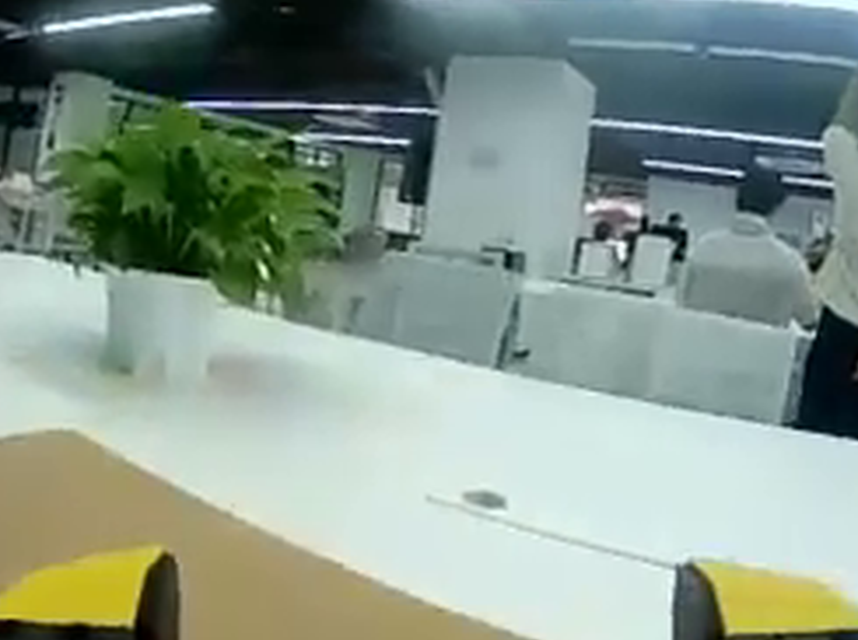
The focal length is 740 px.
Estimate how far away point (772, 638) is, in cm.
7.6
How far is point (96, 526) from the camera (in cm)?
24.6
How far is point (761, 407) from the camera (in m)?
1.05
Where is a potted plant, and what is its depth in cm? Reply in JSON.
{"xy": [187, 211], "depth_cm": 79.9}
